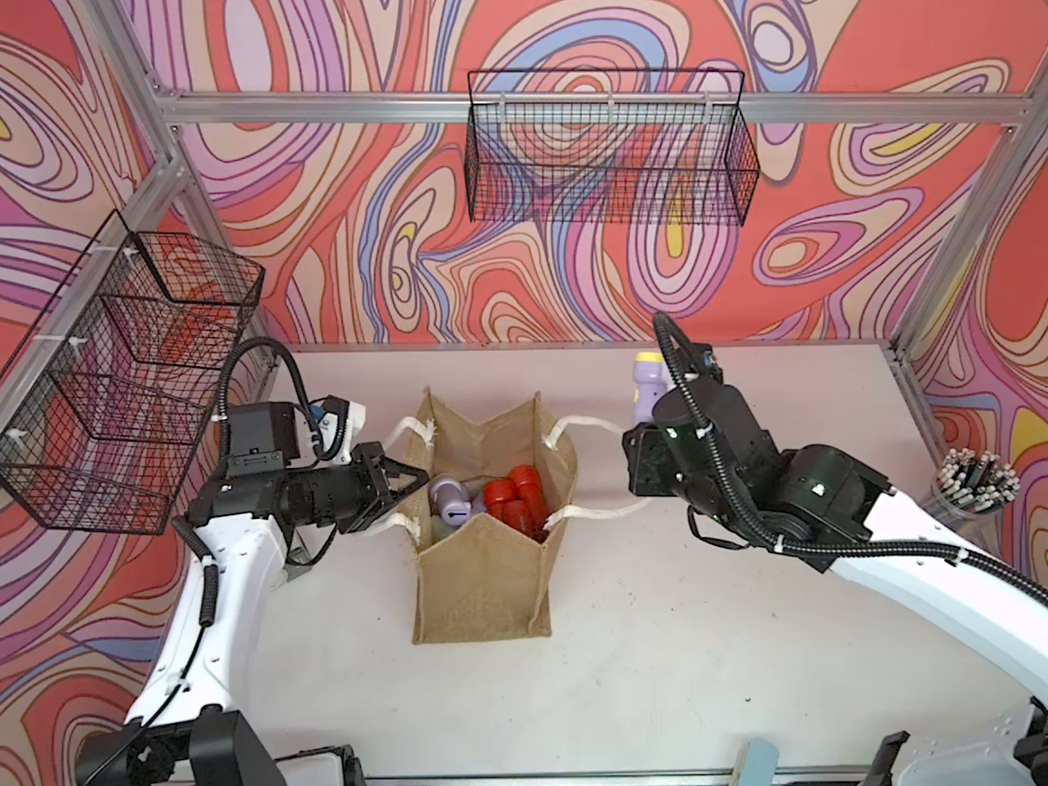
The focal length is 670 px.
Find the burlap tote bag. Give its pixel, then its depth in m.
(493, 581), 0.813 m
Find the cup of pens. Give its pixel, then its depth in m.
(974, 480), 0.864 m
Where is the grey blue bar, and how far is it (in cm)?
(758, 756), 77.3 cm
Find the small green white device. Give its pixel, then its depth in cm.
(287, 572), 91.5 cm
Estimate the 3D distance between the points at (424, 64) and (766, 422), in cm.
75.0
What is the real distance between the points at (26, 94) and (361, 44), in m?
0.374
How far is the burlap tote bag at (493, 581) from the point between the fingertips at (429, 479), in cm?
14.8
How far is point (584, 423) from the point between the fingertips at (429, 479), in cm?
20.0
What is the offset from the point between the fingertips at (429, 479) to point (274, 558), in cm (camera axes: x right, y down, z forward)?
-8.3, 4.2, -23.4
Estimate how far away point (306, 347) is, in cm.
124.7
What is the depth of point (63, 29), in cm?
76.6
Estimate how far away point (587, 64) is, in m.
0.895
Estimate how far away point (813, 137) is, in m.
0.971
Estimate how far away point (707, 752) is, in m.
0.803
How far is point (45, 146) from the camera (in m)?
0.733
